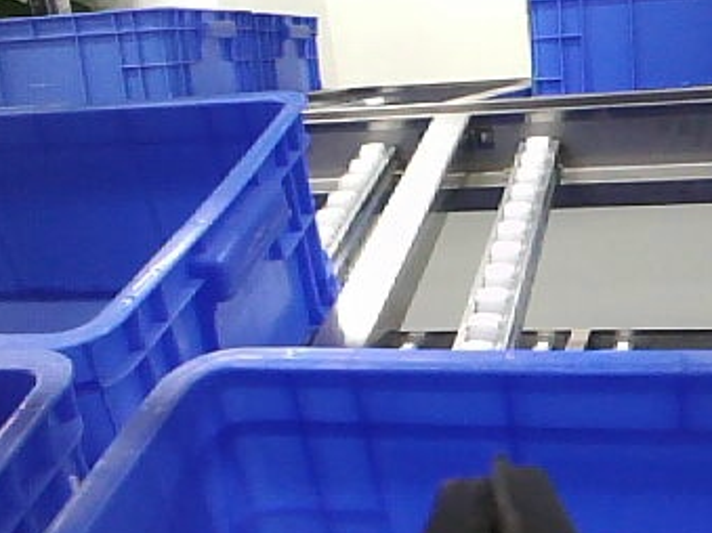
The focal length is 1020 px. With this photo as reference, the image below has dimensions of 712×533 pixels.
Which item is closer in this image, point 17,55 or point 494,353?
point 494,353

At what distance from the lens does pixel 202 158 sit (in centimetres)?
75.2

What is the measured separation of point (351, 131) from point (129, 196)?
30.2 cm

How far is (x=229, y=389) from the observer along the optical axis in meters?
0.440

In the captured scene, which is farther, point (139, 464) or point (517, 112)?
point (517, 112)

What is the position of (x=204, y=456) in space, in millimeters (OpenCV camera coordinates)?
(-62, 79, 442)

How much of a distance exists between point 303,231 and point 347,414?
0.281 meters

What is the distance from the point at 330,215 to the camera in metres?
0.897

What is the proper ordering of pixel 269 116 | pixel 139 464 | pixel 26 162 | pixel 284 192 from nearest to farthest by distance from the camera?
pixel 139 464
pixel 284 192
pixel 269 116
pixel 26 162

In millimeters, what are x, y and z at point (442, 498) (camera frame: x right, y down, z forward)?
(9, 23, 103)

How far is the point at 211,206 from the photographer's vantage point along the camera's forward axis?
57.5 cm

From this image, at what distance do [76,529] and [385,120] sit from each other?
698 mm

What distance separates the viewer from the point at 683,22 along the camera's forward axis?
1.181 m

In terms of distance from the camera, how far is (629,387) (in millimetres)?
385

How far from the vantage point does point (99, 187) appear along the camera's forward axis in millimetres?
789

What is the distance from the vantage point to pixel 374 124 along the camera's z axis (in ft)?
3.339

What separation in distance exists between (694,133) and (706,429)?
60.6 cm

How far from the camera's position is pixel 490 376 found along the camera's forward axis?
40.2cm

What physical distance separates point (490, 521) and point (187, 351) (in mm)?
463

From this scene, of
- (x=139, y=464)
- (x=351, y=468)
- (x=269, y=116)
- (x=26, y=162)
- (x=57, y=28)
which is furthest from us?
(x=57, y=28)

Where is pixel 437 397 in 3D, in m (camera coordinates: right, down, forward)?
(0.033, 0.053, 0.415)

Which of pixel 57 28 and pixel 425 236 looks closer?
pixel 425 236

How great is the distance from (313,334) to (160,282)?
0.205m
